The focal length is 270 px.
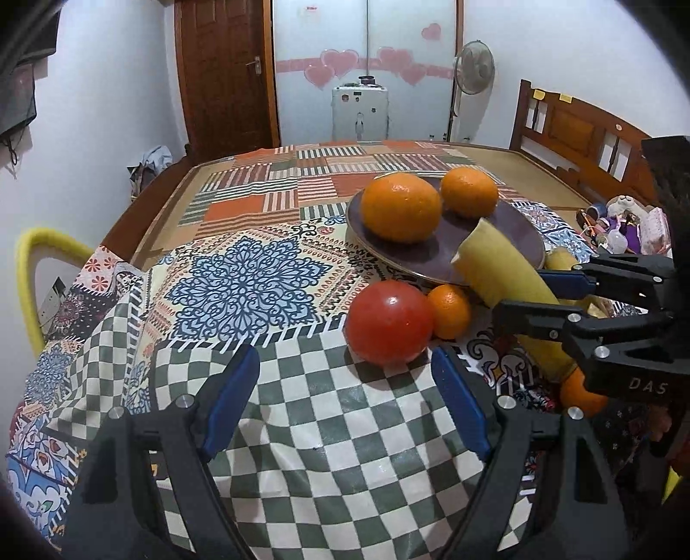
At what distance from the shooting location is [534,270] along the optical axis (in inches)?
4.93

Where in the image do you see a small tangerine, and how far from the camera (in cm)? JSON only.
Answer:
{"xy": [450, 310], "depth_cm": 14.5}

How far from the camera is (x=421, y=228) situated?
19.6 cm

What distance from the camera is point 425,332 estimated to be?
0.134m

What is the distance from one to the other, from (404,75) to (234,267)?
7.117 ft

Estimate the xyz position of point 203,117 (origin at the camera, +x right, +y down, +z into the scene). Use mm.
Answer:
(-1380, -1554, 1951)

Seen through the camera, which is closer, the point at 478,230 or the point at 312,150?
the point at 478,230

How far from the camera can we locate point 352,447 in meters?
0.115

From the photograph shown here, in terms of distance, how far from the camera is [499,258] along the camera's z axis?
0.127 metres

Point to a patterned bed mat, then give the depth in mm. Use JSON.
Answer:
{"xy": [301, 181], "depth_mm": 809}

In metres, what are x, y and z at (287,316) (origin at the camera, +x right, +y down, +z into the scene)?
(-0.041, 0.027, 0.182)

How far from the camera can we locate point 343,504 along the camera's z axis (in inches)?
3.43

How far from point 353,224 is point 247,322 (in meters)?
0.118

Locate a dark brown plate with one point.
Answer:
(512,241)

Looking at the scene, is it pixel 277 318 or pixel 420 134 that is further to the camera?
pixel 420 134

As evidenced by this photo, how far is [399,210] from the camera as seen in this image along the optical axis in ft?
0.617

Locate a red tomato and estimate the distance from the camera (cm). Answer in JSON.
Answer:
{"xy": [389, 322], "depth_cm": 12.8}

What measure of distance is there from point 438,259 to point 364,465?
0.536ft

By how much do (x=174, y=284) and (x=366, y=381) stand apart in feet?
0.597

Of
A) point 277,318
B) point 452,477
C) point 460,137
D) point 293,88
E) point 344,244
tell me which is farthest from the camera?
point 460,137

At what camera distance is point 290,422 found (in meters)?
0.125
